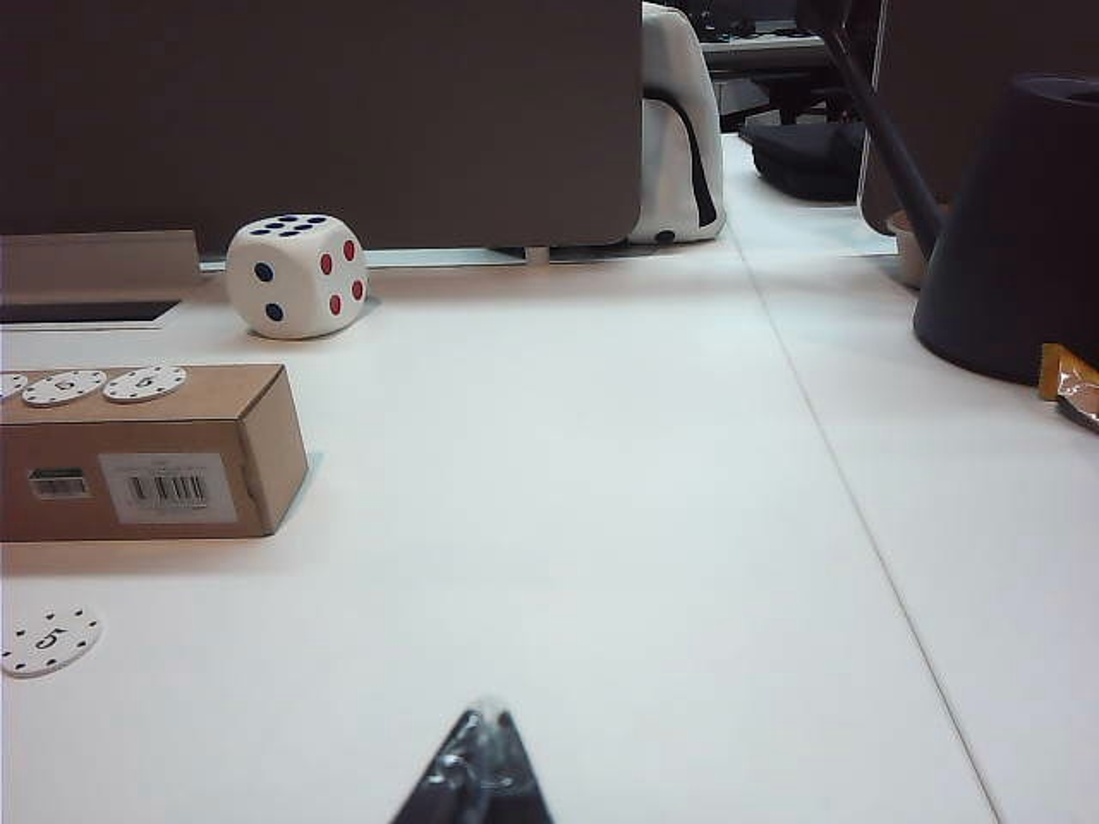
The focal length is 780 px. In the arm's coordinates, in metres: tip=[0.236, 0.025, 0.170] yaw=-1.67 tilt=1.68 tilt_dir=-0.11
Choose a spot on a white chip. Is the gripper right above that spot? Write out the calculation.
White chip: at (48, 641)
Going straight down, the gripper lands: below the image
Offset right in the image ≈ -0.218 m
Offset up in the image ≈ 0.181 m
Image right, in the arm's axes = (cos(yaw), sin(yaw)) = (cos(-1.67), sin(-1.67)) = (-0.099, -0.995)
Image up, in the arm's axes = (-sin(yaw), cos(yaw)) = (0.995, -0.099)
Move = offset right · image right + offset up · image up = -0.218 · (-0.099, -0.995) + 0.181 · (0.995, -0.099) = (0.202, 0.199) m
Target = tip + move = (0.236, 0.025) + (0.202, 0.199) = (0.438, 0.224) m
Length of the move = √(0.202² + 0.199²) = 0.284 m
Lined up (within 0.02 m)? 0.284 ≥ 0.02, so no
